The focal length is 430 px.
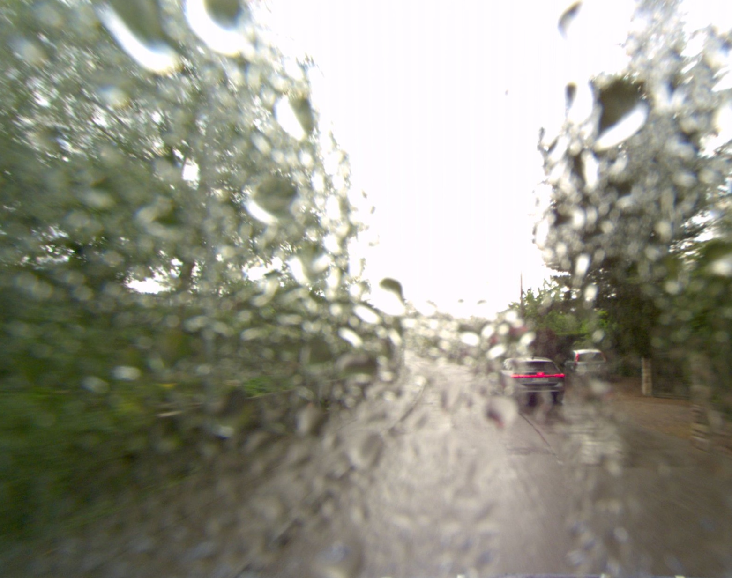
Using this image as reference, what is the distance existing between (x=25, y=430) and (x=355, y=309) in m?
25.5

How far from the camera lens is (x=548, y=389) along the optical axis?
11691 mm

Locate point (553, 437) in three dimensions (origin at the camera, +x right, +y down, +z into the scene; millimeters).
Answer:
(3806, 2979, 7804)

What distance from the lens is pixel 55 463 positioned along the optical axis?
13.0ft

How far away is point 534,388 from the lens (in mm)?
11798

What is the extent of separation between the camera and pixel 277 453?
727 cm

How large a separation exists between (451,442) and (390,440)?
1.26m

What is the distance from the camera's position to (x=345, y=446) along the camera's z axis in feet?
24.8

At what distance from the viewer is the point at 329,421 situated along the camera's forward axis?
10.2 meters

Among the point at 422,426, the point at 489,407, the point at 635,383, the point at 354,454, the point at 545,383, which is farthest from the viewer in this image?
the point at 635,383

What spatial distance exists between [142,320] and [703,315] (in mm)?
19126

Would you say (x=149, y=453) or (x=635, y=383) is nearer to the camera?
(x=149, y=453)

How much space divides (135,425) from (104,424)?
1.71 feet

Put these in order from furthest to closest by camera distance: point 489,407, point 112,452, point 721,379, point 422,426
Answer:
point 489,407 → point 422,426 → point 721,379 → point 112,452

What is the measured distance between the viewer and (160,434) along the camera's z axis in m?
5.11

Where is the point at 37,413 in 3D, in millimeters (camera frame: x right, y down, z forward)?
(-2985, 1224, 4671)

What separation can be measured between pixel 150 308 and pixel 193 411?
1857 cm

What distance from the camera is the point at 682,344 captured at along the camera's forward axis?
5.80 meters

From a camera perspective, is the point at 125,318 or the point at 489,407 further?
the point at 125,318

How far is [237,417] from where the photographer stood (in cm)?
663

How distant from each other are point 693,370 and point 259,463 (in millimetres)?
6749

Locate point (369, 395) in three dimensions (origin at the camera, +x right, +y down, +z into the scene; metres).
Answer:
(0.21, 3.74, 14.95)

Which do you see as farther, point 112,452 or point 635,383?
point 635,383
